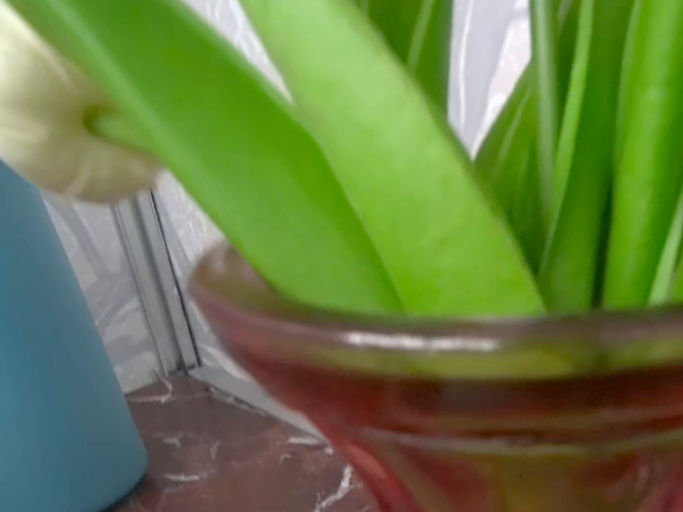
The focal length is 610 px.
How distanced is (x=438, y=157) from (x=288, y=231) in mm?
23

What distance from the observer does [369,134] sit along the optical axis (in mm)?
81

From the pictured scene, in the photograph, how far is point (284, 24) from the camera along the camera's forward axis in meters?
0.086

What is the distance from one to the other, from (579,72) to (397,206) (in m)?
0.041

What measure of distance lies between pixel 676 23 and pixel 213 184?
0.220ft

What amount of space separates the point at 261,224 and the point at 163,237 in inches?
24.72

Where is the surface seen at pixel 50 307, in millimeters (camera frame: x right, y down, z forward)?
(-163, 33, 426)

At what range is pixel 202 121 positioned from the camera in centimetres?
9.0

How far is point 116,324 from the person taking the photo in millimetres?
711

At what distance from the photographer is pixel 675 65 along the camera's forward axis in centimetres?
8.2

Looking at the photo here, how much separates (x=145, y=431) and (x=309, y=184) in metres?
0.510

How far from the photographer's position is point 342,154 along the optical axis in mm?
84

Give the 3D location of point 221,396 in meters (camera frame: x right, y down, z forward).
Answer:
(-0.101, 0.121, 0.592)

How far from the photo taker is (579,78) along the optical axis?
96 mm

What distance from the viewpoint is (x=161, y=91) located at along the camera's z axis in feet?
0.297

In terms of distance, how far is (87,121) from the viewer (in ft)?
0.444

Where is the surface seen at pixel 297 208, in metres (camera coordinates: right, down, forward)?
(-0.005, -0.006, 0.088)
